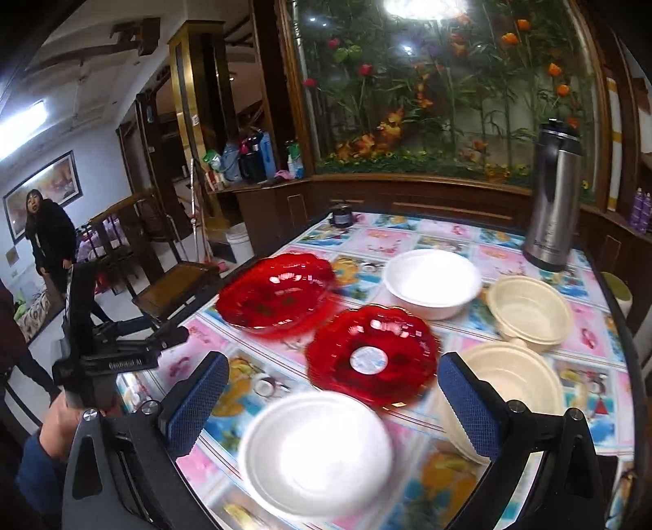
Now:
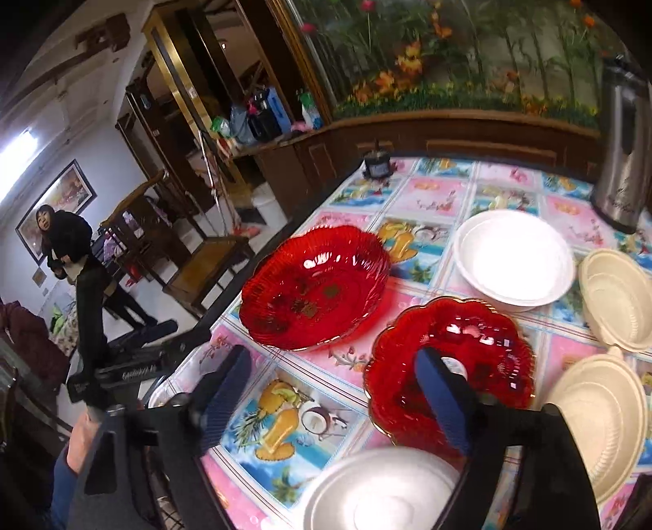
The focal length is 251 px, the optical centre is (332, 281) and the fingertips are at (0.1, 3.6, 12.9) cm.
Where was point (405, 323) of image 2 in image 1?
[340, 321]
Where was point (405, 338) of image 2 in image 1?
[340, 331]
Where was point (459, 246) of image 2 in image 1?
[388, 270]
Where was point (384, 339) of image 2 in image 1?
[323, 331]
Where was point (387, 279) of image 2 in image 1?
[332, 295]
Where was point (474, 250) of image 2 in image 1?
[400, 274]
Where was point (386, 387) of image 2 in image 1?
[321, 363]
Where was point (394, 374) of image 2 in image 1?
[329, 355]
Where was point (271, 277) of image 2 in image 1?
[242, 285]
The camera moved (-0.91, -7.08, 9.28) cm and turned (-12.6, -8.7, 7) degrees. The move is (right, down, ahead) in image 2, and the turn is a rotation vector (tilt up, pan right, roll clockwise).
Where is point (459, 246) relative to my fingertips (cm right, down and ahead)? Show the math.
Match in image 1: (388, 270)
Lens distortion: too large to triangulate
Depth ≈ 25.5 cm
Right of the camera ≈ 14.3 cm
Down from the camera ≈ -3.9 cm
Offset = (right, down, depth) − fingertips = (14.3, -3.9, 25.5) − (0.1, 3.6, 12.9) = (14.2, -7.5, 12.6) cm
Between the fingers? no
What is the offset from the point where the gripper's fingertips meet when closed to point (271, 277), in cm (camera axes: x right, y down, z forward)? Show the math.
Match in image 1: (242, 285)
Lens distortion: small
With the camera's turn undone = (242, 285) rotated by (12.6, 8.7, -7) degrees = (280, 239)
Disparity in y = 239 − 277 = -38 px
Pixels from centre = 239 − 281 = -42 px
Depth = (focal length × move down − pixels from centre × move ahead) ÷ disparity = (251 × (-7.08) − (-42) × 9.28) ÷ (-38) = (-1777.08 − (-389.76)) ÷ (-38) = -1387.32 ÷ (-38) = 36.5 cm
Right of the camera ≈ -9.2 cm
Down from the camera ≈ -0.6 cm
Offset = (right, down, depth) − fingertips = (-9.2, -0.6, 36.5) − (0.1, 3.6, 12.9) = (-9.3, -4.2, 23.6) cm
Between the fingers? no
